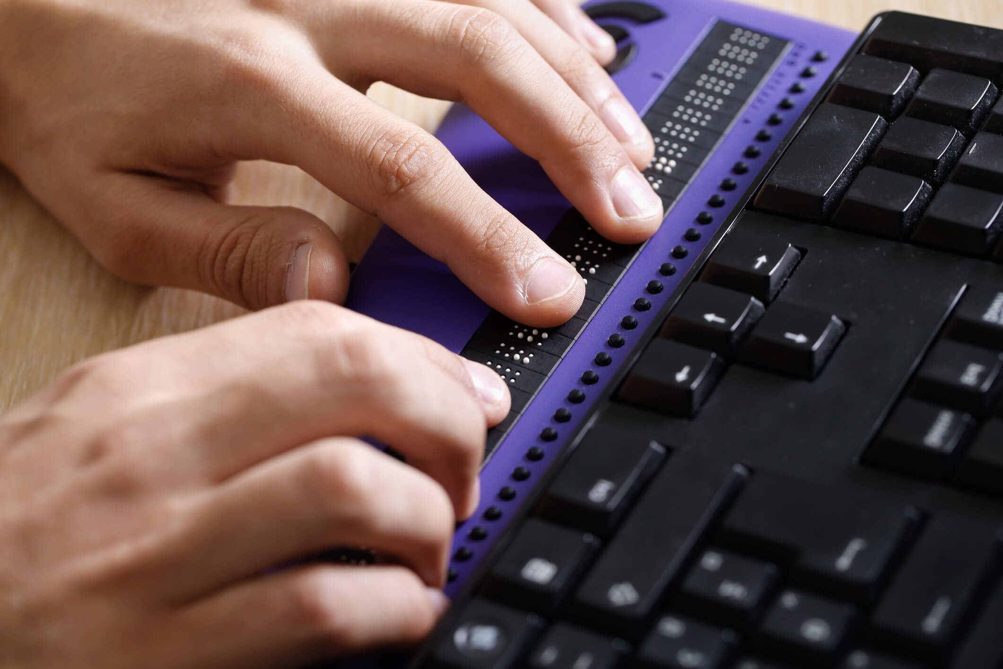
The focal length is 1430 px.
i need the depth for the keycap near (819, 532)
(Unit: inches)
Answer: Somewhere near 10.9 inches.
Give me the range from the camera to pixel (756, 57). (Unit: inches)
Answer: The camera is 16.3 inches from pixel (756, 57).
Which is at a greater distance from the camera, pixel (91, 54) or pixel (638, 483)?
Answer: The more distant is pixel (91, 54).
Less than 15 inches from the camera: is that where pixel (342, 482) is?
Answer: Yep.
